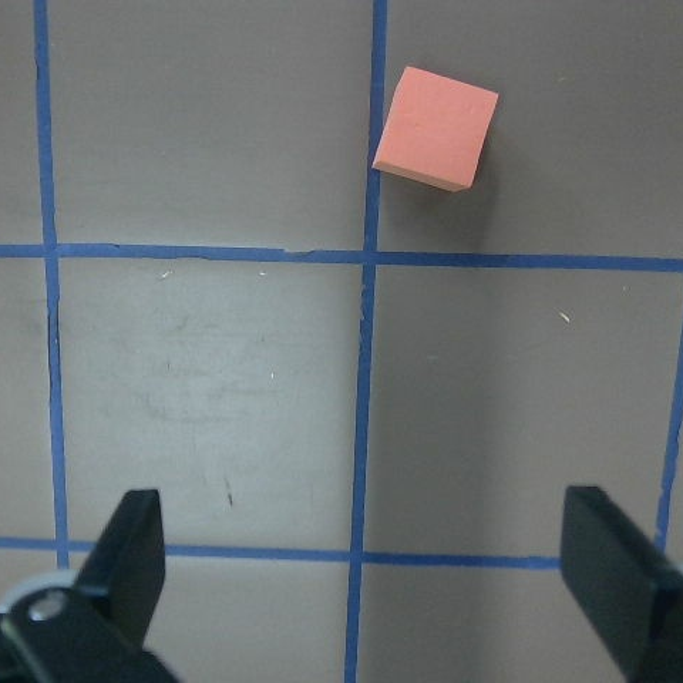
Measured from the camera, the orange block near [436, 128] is 418 millimetres away.
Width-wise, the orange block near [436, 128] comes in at 62 millimetres.
